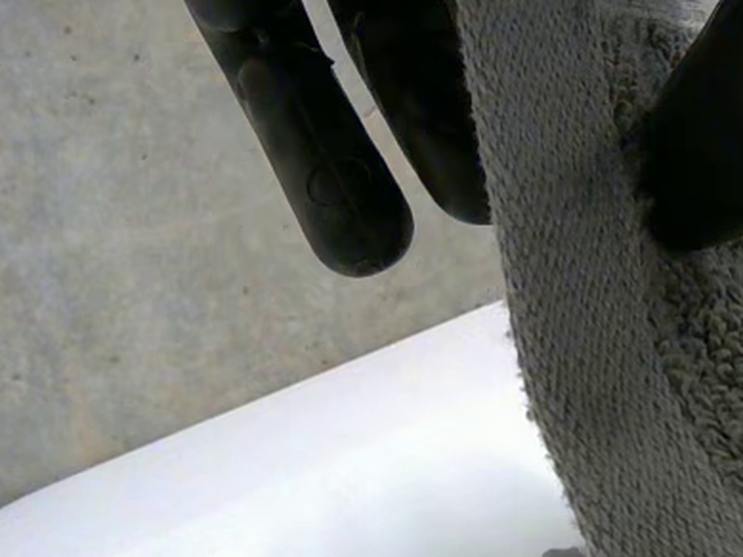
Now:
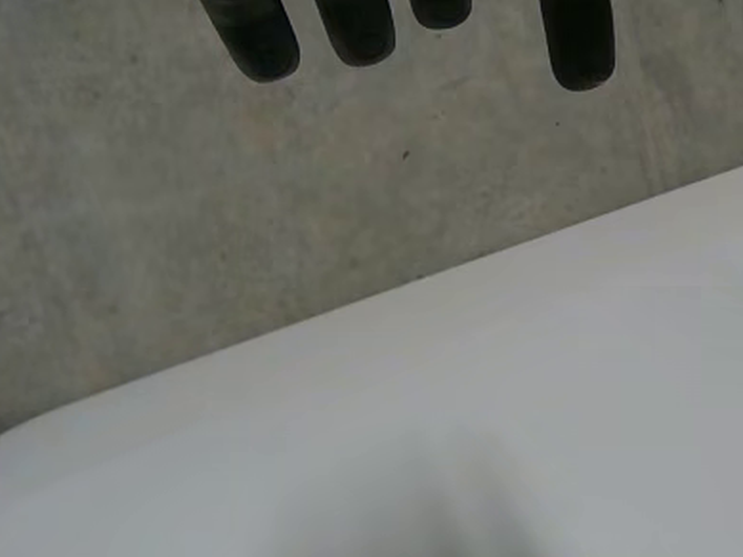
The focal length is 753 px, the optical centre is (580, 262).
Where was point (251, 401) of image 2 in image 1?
[288, 462]
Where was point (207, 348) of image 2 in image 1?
[228, 402]
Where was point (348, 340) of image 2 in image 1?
[402, 382]
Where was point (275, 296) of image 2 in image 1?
[308, 336]
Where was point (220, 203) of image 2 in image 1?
[240, 226]
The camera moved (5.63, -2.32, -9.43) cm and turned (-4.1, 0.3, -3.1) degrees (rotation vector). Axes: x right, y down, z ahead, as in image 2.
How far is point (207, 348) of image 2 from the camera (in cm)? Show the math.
Match in image 1: (228, 402)
Lens distortion: small
With the camera's turn undone = (228, 402) rotated by (4.1, -0.3, 3.1) degrees = (221, 328)
Disparity in y = 328 − 348 = -20 px
Pixels from centre = 328 − 262 = 66 px
Depth = (focal length × move down − pixels from centre × move ahead) ÷ disparity = (753 × (-2.32) − 66 × (-9.43)) ÷ (-20) = (-1746.96 − (-622.38)) ÷ (-20) = -1124.58 ÷ (-20) = 56.2 cm
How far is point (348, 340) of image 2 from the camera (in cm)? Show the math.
Match in image 1: (402, 382)
Lens distortion: small
With the camera's turn undone = (402, 382) rotated by (4.1, -0.3, 3.1) degrees = (395, 318)
Disparity in x = 395 − 348 = 47 px
Pixels from centre = 395 − 580 = -185 px
Depth = (focal length × move right − pixels from centre × move ahead) ÷ disparity = (753 × 5.63 − (-185) × (-9.43)) ÷ 47 = (4239.39 − 1744.55) ÷ 47 = 2494.84 ÷ 47 = 53.1 cm
